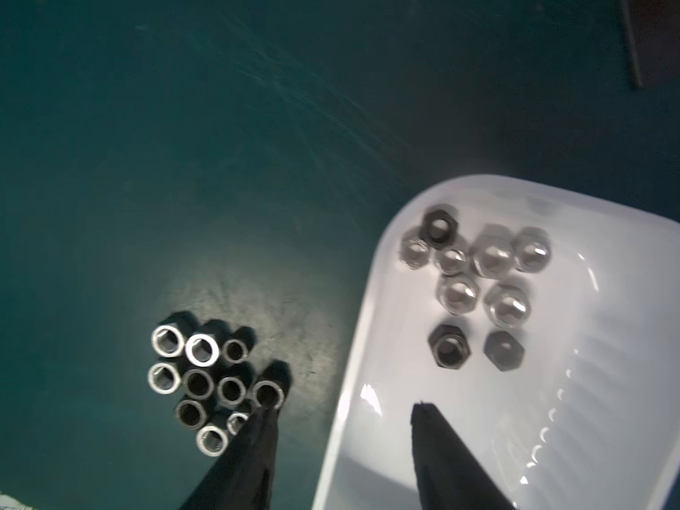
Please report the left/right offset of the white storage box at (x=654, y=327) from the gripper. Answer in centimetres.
right: 18.0

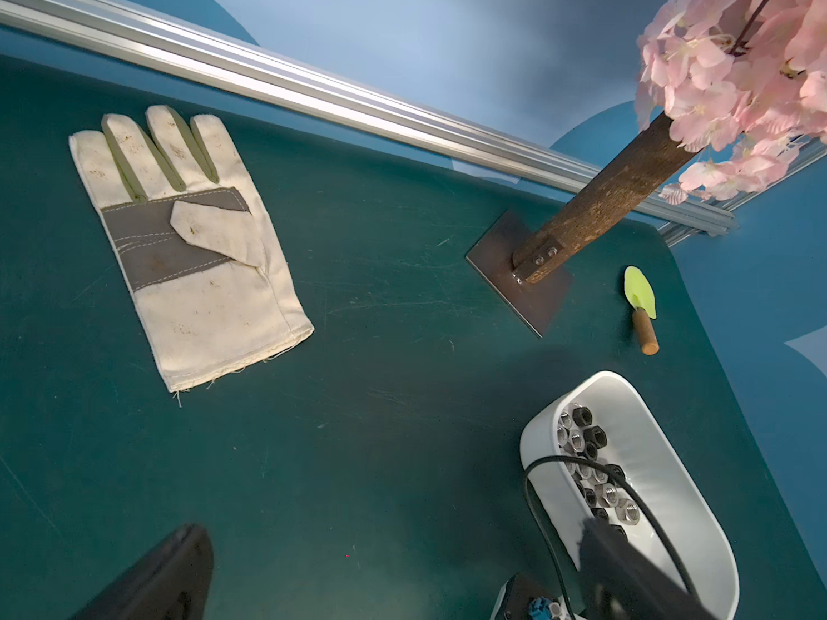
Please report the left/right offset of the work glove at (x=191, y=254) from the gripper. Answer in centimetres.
left: 17.9

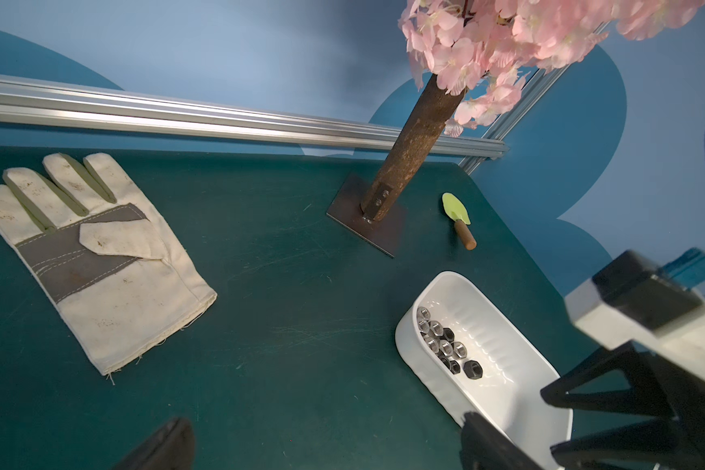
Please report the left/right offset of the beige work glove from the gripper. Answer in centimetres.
left: 24.7

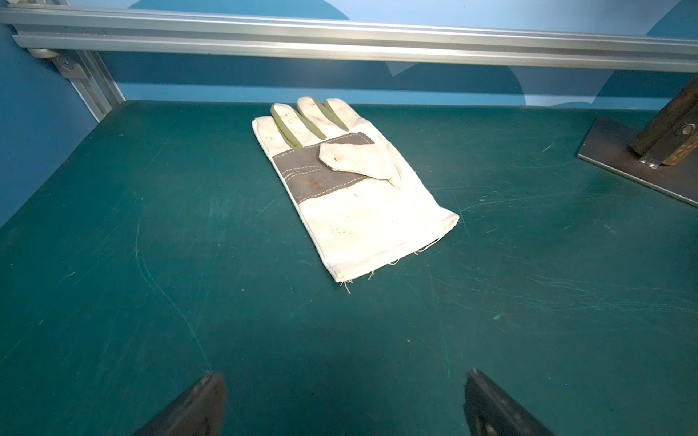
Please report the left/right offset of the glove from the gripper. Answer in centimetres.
right: 0.6

